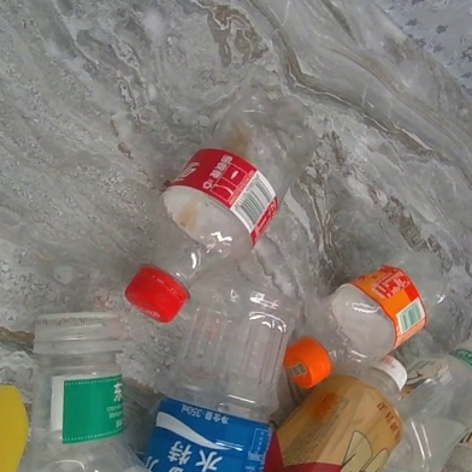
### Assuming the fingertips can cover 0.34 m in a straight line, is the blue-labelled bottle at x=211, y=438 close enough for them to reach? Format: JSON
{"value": true}

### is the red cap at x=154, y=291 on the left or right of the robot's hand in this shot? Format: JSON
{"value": "left"}

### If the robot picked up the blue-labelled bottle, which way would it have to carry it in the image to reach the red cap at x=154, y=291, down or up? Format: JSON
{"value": "up"}

